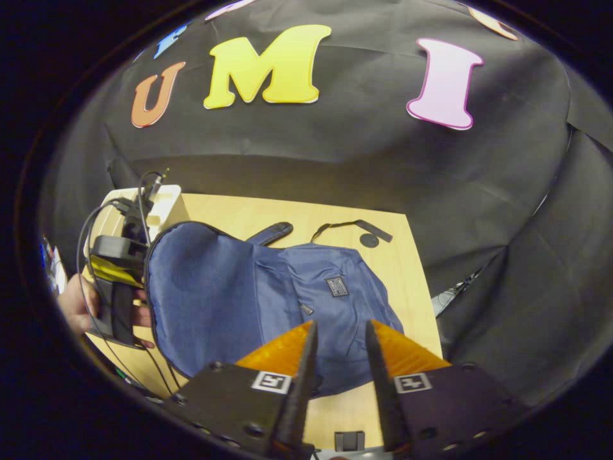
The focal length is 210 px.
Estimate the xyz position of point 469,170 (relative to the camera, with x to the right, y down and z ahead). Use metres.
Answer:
(0.434, -0.205, 0.434)

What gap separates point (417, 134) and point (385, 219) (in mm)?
330

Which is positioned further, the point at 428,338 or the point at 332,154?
the point at 332,154

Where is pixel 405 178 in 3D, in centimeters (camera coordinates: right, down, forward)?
(27.1, -17.2, 53.2)

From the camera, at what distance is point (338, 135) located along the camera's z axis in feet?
1.591

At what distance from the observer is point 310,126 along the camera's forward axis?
48.6cm

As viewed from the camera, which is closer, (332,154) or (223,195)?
(332,154)

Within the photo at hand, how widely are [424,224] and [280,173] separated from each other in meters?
0.507

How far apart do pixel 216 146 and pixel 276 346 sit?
67.2 centimetres

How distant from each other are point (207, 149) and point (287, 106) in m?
0.310

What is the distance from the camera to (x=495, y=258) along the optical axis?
0.585 meters

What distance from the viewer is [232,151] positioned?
0.586 meters

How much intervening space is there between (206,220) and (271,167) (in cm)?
28.4

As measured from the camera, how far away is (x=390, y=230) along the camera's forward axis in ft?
2.005

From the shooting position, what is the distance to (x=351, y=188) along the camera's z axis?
61.3 centimetres

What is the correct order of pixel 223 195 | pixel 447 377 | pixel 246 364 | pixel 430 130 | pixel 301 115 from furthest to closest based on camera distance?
1. pixel 223 195
2. pixel 301 115
3. pixel 430 130
4. pixel 246 364
5. pixel 447 377

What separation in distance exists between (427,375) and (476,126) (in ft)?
1.942

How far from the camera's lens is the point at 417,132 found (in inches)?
16.37

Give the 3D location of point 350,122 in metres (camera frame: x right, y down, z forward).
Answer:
(0.097, -0.304, 0.452)

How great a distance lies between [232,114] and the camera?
505mm

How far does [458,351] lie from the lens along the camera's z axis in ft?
2.162

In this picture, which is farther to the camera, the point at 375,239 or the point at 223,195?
the point at 223,195

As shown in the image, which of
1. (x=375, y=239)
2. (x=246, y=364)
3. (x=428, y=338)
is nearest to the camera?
(x=246, y=364)
